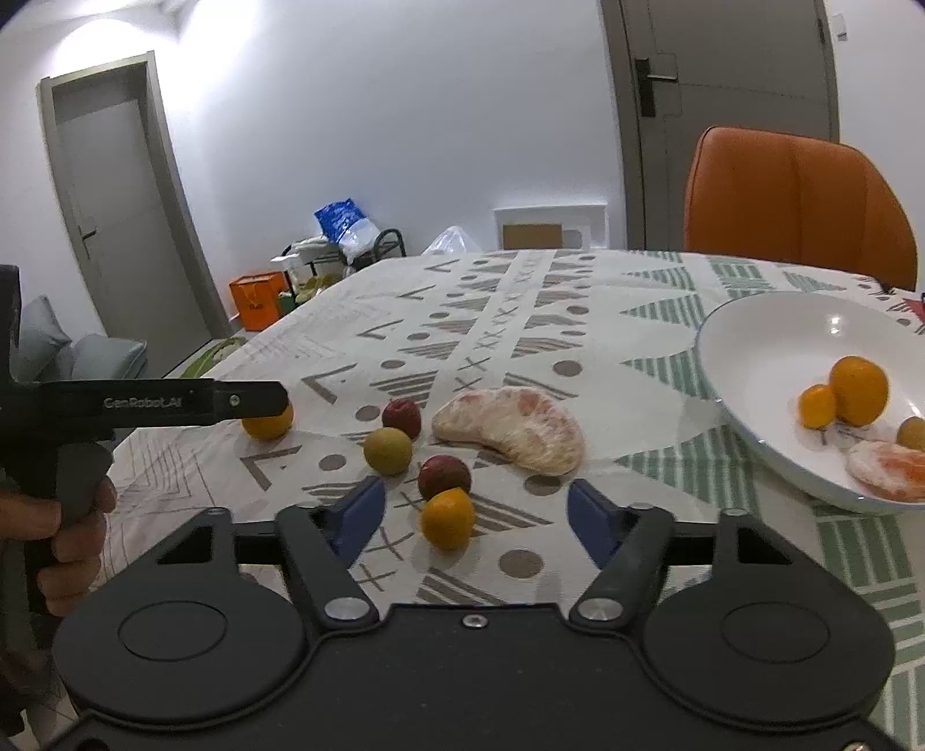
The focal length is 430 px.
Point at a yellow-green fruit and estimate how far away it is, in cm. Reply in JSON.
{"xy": [388, 451], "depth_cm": 22.3}
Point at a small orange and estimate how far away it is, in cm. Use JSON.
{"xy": [447, 517], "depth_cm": 17.6}
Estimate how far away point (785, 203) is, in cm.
54.5
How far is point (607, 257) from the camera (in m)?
0.46
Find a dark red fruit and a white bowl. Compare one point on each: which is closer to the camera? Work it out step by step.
Dark red fruit: pixel (444, 474), depth ≈ 19.9 cm
White bowl: pixel (752, 353), depth ≈ 23.9 cm
Depths: 19.9 < 23.9
Closer: dark red fruit
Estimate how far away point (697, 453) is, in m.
0.20
